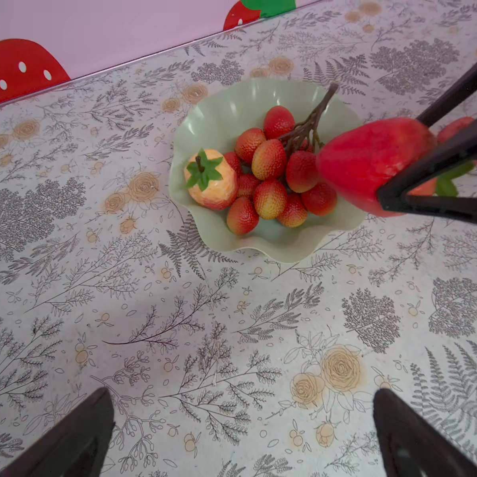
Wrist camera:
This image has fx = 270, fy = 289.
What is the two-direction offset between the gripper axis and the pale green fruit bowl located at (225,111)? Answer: left by 0.021 meters; up by 0.081 meters
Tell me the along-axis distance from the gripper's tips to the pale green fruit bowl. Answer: 0.308 meters
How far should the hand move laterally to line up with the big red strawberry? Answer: right by 0.072 meters
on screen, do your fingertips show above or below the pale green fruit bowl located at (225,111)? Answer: below
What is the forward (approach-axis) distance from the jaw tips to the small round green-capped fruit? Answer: 0.198 meters
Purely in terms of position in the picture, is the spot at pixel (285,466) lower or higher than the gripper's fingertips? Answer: lower
